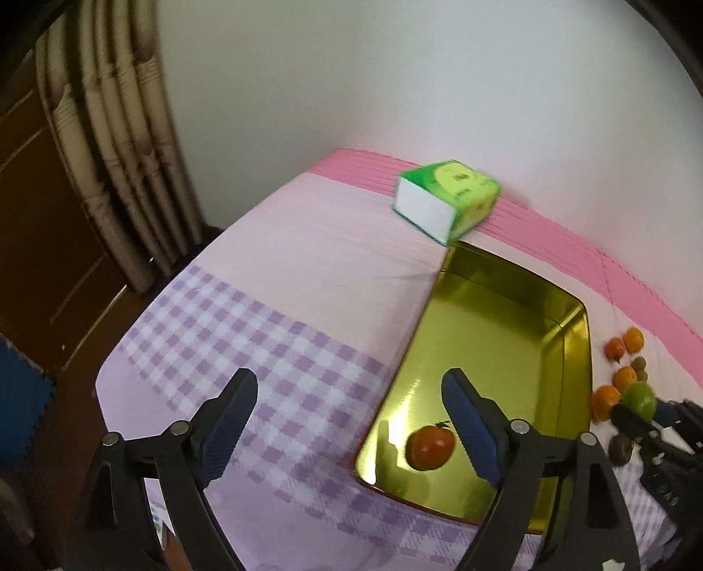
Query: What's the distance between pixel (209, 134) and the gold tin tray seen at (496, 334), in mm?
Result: 872 mm
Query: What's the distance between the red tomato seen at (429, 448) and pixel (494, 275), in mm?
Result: 189 mm
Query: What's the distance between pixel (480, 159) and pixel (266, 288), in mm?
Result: 417 mm
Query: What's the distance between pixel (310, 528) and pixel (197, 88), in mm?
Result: 945 mm
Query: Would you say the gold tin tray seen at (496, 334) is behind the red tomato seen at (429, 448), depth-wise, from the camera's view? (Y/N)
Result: Y
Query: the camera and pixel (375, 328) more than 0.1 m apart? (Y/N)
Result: Y
